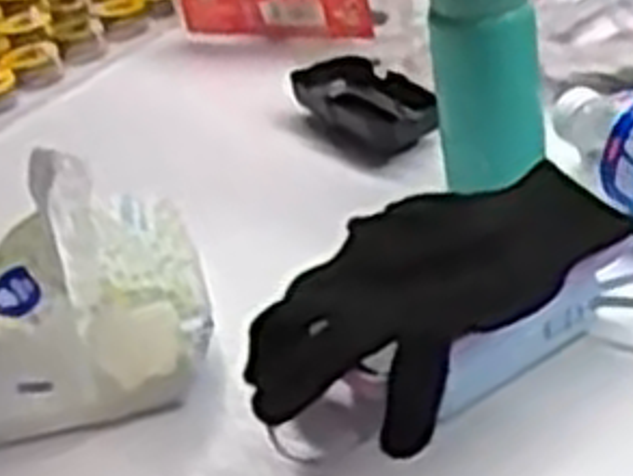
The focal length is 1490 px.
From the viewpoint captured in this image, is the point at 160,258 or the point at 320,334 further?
the point at 160,258

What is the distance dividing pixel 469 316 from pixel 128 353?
15.4 cm

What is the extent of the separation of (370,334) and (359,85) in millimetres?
365

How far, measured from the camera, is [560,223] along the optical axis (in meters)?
0.676

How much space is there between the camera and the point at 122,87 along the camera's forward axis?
103.6cm

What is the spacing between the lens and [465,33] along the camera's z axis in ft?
2.570

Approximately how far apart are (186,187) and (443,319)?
0.306m

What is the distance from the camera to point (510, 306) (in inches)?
24.92

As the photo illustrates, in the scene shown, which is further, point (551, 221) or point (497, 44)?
point (497, 44)

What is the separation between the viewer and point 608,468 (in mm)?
621

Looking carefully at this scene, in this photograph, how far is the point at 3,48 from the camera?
1.071 metres

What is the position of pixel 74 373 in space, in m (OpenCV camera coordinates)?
(-0.102, 0.057, 0.674)

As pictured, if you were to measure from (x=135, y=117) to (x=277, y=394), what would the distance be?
16.83 inches

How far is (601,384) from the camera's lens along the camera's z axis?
2.176 ft

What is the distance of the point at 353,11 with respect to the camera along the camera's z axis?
1038 millimetres

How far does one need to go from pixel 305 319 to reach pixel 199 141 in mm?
322

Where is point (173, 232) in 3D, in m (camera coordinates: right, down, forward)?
(-0.069, -0.003, 0.761)

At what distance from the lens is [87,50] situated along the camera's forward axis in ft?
3.519

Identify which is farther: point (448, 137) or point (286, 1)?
point (286, 1)

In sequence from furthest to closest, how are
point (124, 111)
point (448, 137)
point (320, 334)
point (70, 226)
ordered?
point (124, 111)
point (448, 137)
point (70, 226)
point (320, 334)

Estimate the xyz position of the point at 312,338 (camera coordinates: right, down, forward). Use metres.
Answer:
(-0.001, 0.041, 0.624)

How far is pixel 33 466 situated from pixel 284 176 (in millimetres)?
275

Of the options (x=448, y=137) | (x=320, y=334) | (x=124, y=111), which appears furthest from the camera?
(x=124, y=111)
